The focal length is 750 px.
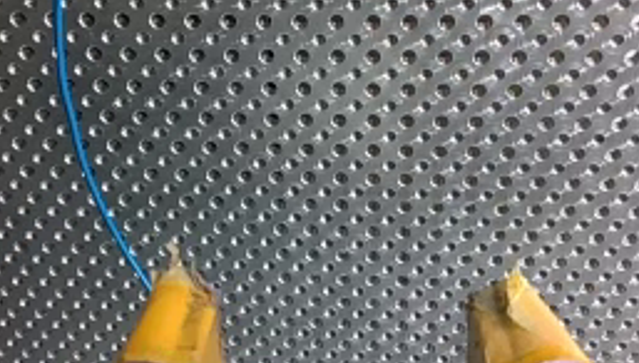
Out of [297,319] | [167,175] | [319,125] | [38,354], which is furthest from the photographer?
[38,354]

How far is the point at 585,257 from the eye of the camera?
476 millimetres

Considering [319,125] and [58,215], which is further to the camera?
[58,215]

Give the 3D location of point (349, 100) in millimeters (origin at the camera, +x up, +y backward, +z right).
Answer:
(47, -435, 17)

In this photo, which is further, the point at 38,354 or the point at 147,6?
the point at 38,354

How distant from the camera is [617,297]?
0.490m

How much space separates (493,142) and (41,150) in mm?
279

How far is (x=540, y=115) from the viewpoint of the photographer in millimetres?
428

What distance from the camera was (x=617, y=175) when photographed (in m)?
0.442

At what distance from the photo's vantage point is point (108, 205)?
0.490m

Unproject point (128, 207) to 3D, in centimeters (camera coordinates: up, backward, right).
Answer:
(-1.7, -49.0, -12.5)

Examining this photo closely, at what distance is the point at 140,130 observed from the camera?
459mm

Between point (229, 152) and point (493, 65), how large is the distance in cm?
16.5

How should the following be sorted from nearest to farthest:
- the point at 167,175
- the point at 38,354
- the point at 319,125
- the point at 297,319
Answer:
the point at 319,125, the point at 167,175, the point at 297,319, the point at 38,354

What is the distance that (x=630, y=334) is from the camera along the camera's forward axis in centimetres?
50.4

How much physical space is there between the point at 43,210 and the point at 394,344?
0.257m

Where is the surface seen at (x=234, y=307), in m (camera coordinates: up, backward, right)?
(-0.089, -0.527, -0.060)

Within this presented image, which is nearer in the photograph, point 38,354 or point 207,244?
point 207,244

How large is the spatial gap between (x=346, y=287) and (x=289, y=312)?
0.047 m

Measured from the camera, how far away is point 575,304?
496 mm

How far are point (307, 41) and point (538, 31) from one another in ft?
0.412

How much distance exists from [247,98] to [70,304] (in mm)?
218

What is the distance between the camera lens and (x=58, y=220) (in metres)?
0.501
